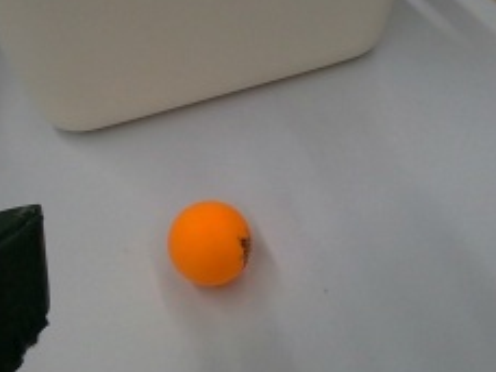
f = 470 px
A grasp on the ball requires a jaw opening of about 3.7 centimetres.
From the viewpoint of this photo, the ball is 21.1 centimetres away.
